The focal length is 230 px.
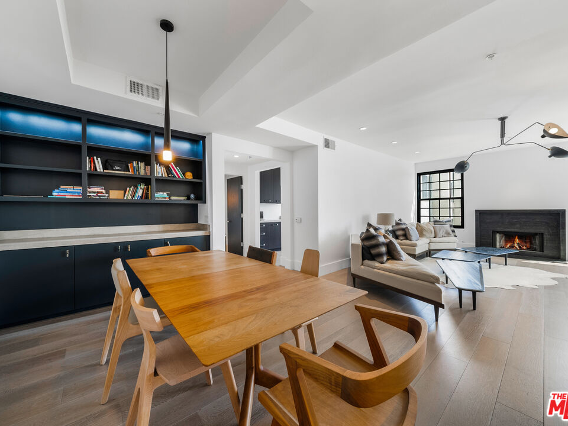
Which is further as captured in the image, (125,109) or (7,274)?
(125,109)

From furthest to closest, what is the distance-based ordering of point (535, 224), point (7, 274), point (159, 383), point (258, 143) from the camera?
point (535, 224)
point (258, 143)
point (7, 274)
point (159, 383)

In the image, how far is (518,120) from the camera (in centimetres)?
393

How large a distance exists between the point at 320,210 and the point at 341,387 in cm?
376

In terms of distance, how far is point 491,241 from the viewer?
20.2ft

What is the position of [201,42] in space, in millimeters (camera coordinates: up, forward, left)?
(1474, 2005, 720)

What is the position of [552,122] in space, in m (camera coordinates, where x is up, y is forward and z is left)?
(1.50, 4.03, -4.40)

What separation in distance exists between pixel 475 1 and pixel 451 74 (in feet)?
4.46

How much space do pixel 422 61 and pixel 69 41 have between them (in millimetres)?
3124

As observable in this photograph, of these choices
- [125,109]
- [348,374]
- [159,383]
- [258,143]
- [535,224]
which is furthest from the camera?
[535,224]

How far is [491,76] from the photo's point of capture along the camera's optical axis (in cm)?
259

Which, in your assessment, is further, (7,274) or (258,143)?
(258,143)

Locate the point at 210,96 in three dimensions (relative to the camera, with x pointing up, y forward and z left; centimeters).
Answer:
(133, 265, 84)

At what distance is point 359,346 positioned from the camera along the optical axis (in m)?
2.06

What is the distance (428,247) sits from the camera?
5689 mm

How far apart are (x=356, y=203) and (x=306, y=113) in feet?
8.19

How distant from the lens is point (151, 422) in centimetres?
129

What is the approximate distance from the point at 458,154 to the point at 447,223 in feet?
6.12

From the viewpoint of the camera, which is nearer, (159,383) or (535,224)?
(159,383)

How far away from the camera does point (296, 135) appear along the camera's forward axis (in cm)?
394

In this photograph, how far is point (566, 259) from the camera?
5358mm

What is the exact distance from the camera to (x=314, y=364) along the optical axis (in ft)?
2.27

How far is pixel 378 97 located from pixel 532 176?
213 inches
